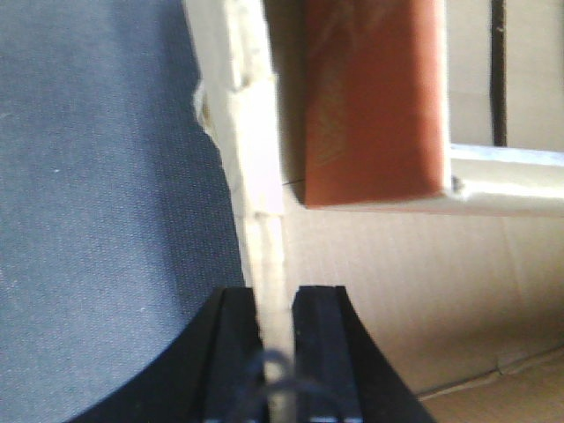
Which is the more faraway one, point [130, 295] or point [218, 401]?
Answer: Point [130, 295]
Estimate how far from the lens point [49, 375] is.
Answer: 25.7 centimeters
What distance is point [263, 204] from the camera at?
Answer: 8.0 centimeters
Is point [463, 52] less than 10 centimeters out from the lens? Return a boolean.
Answer: False
I want to know how far point [508, 42] is from the camera.
Answer: 28.2 centimeters
Tell me the distance from the viewpoint to point [557, 235].
Answer: 29.7 centimeters
